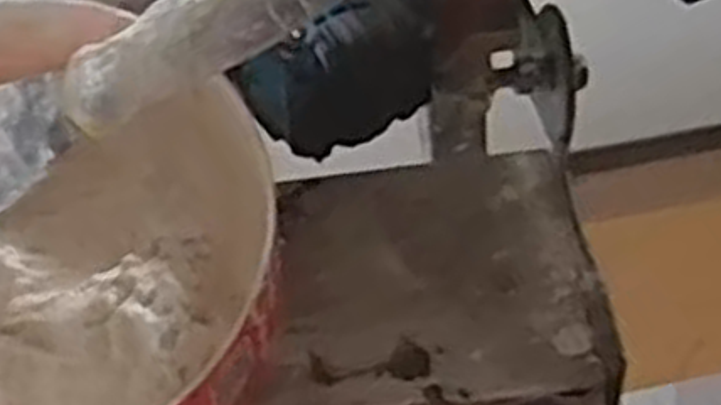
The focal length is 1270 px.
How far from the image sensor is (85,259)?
426 millimetres

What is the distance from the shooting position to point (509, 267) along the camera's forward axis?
423 mm

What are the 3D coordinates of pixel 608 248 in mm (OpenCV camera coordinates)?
(565, 106, 2894)

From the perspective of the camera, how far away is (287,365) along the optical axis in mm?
406

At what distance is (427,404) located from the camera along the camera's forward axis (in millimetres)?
398

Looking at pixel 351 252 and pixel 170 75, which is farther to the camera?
pixel 351 252

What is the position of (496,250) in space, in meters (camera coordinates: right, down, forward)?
(0.046, 0.016, 0.427)

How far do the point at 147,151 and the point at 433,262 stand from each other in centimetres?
10.7

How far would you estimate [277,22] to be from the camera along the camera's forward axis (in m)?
0.373

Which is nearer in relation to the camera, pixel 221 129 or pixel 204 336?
pixel 204 336

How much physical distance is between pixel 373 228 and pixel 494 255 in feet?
0.140

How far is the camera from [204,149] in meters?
0.439

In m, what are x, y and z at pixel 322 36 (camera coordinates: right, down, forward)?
(-0.012, -0.051, 0.393)

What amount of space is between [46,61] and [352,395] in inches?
6.32

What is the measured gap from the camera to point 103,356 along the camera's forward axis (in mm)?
386

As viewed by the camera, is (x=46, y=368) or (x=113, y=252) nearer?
(x=46, y=368)

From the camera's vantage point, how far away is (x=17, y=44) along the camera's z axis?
0.441 metres

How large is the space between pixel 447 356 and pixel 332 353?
3.7 centimetres

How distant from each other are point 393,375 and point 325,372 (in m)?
0.022

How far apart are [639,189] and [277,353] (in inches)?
94.02

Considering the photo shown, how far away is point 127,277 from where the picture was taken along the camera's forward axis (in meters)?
0.403
